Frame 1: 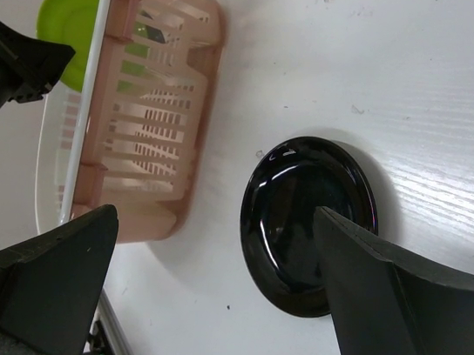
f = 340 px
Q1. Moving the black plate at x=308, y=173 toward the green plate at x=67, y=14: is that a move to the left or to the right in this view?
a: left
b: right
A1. a

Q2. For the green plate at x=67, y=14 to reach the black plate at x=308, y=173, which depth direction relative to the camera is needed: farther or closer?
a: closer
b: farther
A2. a

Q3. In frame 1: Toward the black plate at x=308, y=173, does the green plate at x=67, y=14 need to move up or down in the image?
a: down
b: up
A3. a

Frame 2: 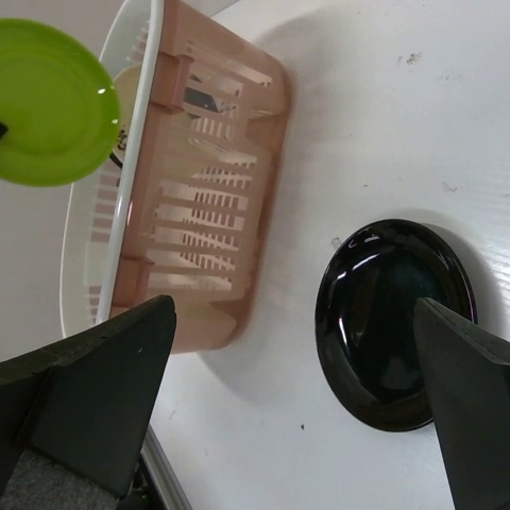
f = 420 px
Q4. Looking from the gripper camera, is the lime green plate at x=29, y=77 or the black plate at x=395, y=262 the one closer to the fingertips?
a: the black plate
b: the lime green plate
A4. a

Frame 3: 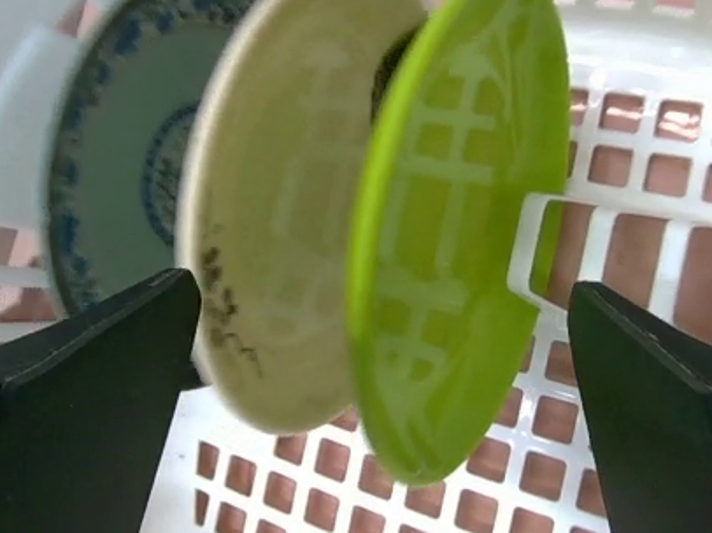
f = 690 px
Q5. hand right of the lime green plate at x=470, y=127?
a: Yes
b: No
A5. b

